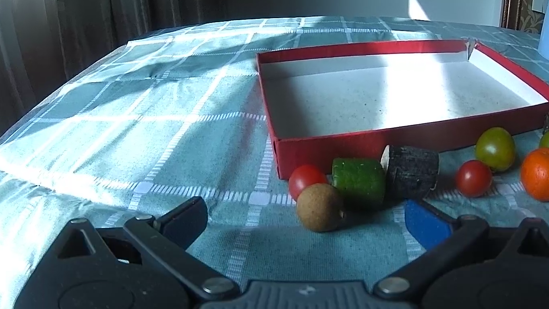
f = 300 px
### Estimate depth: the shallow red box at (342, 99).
It's roughly 30.9 cm from the lens.

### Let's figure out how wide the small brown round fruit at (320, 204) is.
Around 2.5 cm, I'd say.

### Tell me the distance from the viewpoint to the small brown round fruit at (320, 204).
About 15.3 cm from the camera.

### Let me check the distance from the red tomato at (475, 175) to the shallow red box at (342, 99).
The distance is about 16.5 cm.

